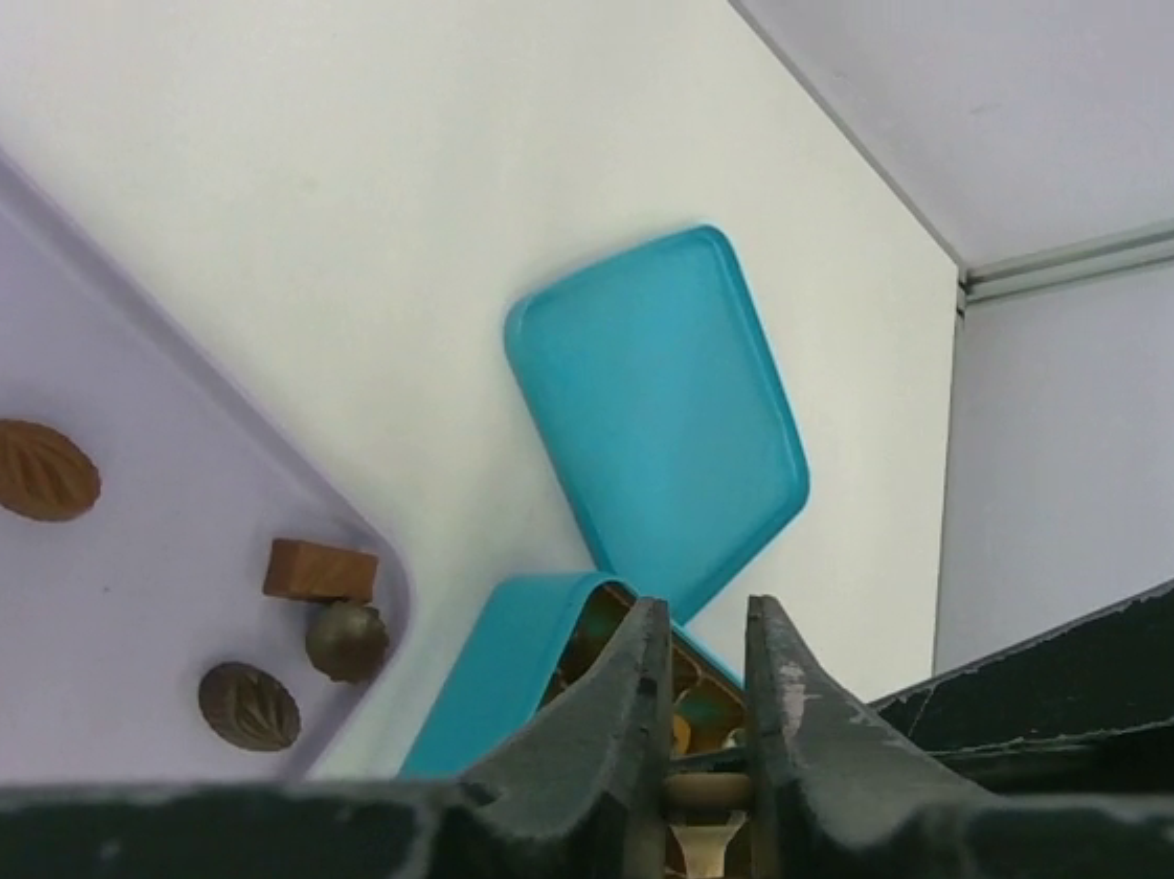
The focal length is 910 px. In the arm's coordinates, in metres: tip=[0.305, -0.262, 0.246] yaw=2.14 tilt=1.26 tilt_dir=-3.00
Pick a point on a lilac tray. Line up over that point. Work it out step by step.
Lilac tray: pixel (26, 637)
Where the gripper would land: (146, 636)
Offset right in the picture ≈ -0.032 m
Offset up in the picture ≈ -0.001 m
Picture right, in the arm's axes = (cos(yaw), sin(yaw)) = (cos(2.14), sin(2.14)) = (-0.539, 0.842)
Picture up, in the arm's axes = (-sin(yaw), cos(yaw)) = (-0.842, -0.539)
Move = offset right · picture right + offset up · picture up = -0.032 · (-0.539, 0.842) + (-0.001) · (-0.842, -0.539) = (0.018, -0.026) m
Target = tip + move = (0.305, -0.262) + (0.018, -0.026) = (0.323, -0.288) m
Length of the move = √(0.018² + (-0.026)²) = 0.032 m
Lined up before moving (within 0.02 m)? 0.032 ≥ 0.02, so no
